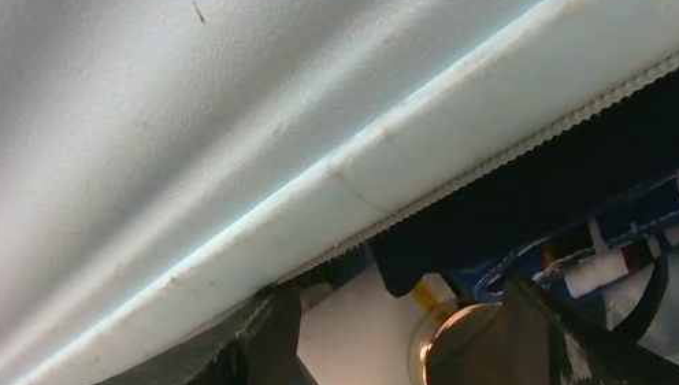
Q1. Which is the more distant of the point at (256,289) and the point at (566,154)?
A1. the point at (566,154)

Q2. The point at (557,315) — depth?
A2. ~10.1 centimeters

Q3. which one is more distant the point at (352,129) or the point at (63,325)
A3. the point at (63,325)

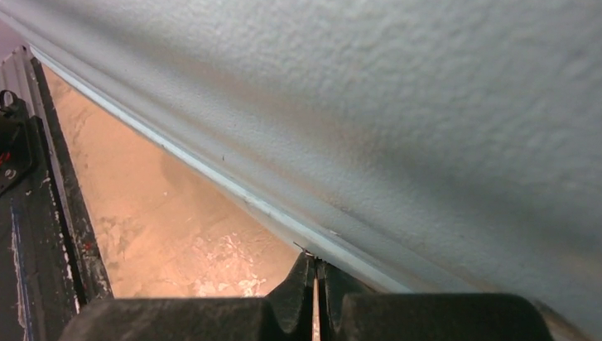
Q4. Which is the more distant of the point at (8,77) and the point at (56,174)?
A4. the point at (8,77)

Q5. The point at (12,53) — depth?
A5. ~64.4 centimeters

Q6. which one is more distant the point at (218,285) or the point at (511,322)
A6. the point at (218,285)

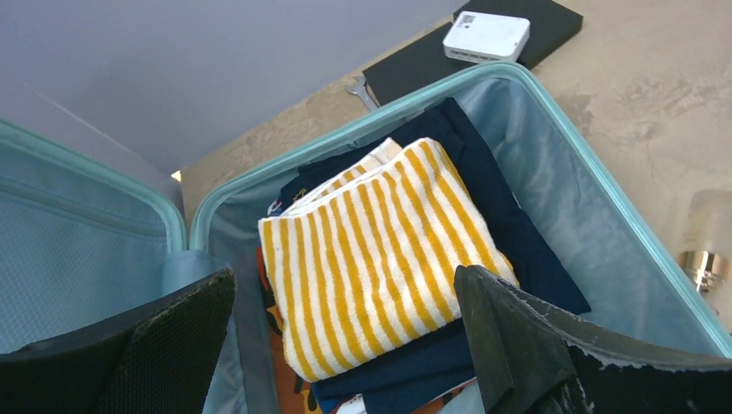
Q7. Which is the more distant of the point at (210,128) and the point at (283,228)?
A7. the point at (210,128)

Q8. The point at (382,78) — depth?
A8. ~57.6 centimeters

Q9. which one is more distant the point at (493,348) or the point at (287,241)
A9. the point at (287,241)

